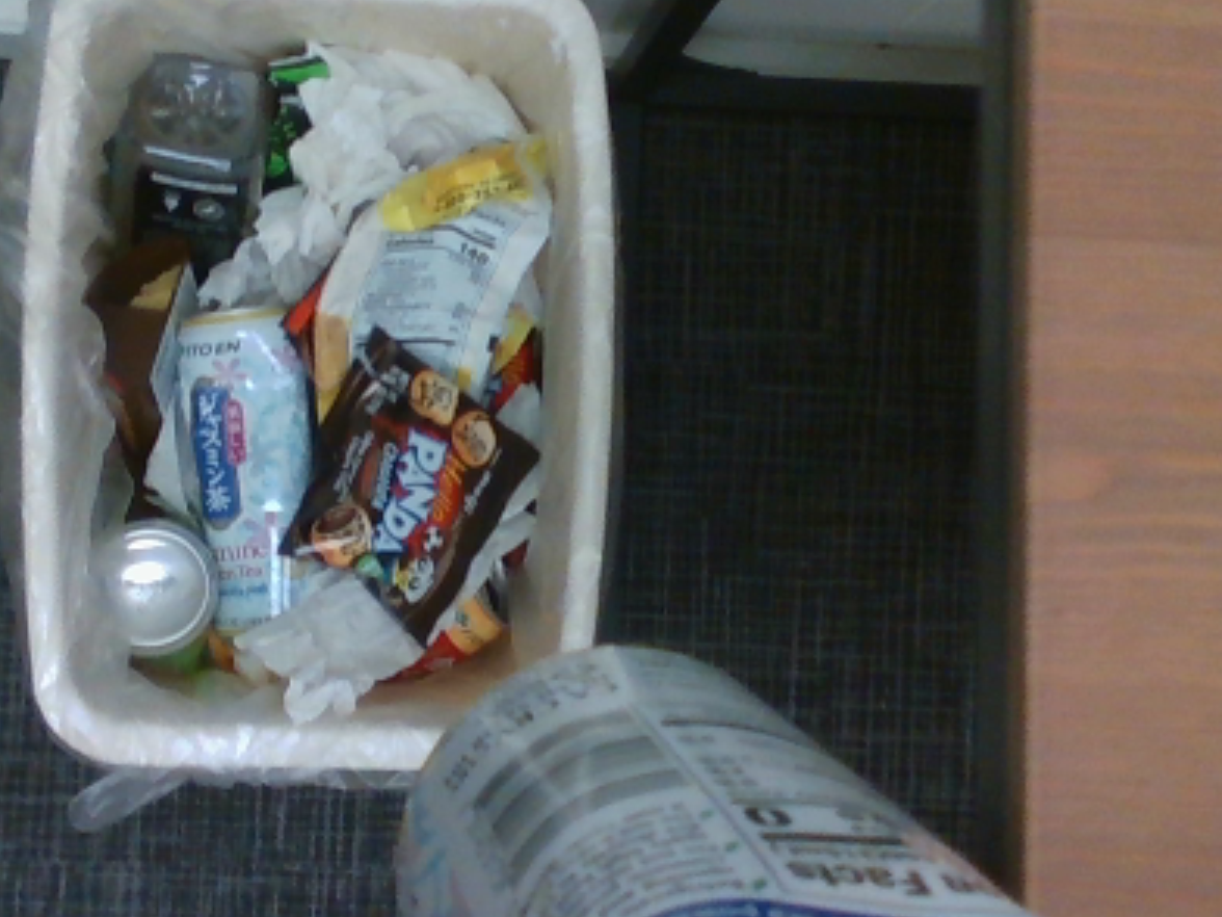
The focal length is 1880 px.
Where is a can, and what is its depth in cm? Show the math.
Position in the image: (244, 382)
Edges: (236, 309), (266, 619)
Size in pixels = √((266 − 236)² + (619 − 309)²) = 311 px
Physical size ≈ 13.3 cm
Depth = focal length × physical size ÷ size in pixels = 1880 × 13.3 ÷ 311 = 80.4 cm
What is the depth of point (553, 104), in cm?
77.8
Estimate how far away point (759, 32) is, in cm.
106.5
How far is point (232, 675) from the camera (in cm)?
78.2
